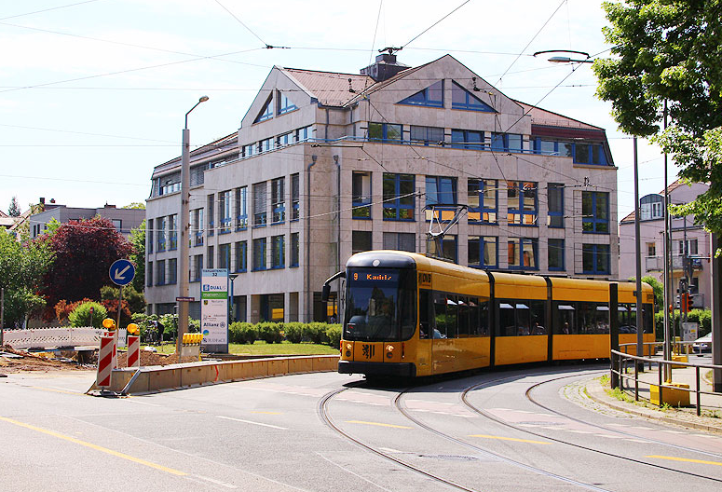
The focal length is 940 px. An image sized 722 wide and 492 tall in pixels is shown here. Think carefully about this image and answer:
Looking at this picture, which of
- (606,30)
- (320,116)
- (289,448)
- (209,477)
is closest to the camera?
(209,477)

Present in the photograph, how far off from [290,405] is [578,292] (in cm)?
1676

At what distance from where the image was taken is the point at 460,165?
55600 millimetres

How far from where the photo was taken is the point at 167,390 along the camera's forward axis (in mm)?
21468

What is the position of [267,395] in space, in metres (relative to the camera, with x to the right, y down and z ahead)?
(-2.00, 3.22, 20.47)

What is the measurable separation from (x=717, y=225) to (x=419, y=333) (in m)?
8.75

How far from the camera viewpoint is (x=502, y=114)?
5766cm

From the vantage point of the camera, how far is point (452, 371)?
81.3 feet

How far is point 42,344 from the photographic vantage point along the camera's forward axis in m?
42.6

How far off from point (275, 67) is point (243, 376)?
36.1 meters

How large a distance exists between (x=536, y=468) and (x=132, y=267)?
14.7 meters

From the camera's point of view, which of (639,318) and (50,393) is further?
(639,318)

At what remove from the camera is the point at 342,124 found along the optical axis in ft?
179

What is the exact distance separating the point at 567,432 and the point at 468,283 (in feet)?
37.6

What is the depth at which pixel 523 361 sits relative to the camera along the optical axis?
2968cm

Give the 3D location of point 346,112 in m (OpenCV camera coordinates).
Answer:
(-0.86, -7.77, 54.71)

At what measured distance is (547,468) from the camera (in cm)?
1028

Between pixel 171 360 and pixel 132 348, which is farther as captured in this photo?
pixel 171 360

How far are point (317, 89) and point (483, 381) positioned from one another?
114ft

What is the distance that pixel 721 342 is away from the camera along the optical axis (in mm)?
20427

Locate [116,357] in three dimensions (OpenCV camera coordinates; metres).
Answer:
(-5.21, 2.38, 20.38)

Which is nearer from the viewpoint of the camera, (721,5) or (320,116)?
(721,5)

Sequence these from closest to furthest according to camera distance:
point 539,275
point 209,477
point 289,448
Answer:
point 209,477, point 289,448, point 539,275
